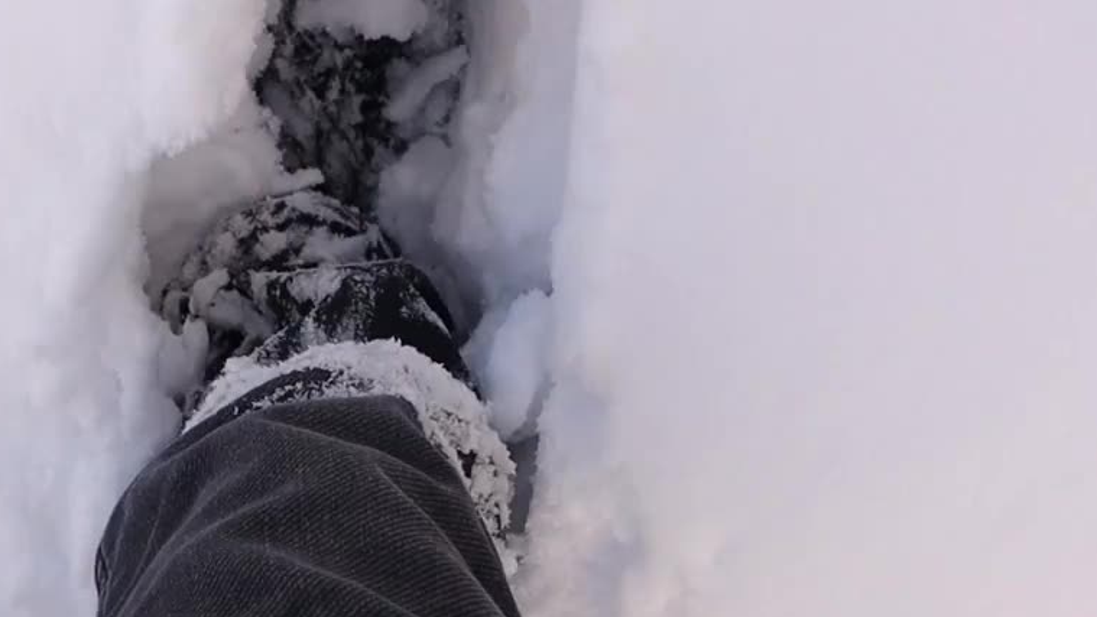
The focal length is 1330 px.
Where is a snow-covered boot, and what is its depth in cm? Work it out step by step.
Pixel: (304, 286)
Endpoints: (171, 279), (441, 301)
Size in pixels = sqrt((441 - 171)^2 + (301 - 279)^2) = 271 px
True size: about 13.4 cm
Depth = focal length * true size / size in pixels = 1330 * 13.4 / 271 = 65.8 cm
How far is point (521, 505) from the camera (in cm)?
56.3
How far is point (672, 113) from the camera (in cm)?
52.5
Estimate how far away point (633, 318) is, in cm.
52.4
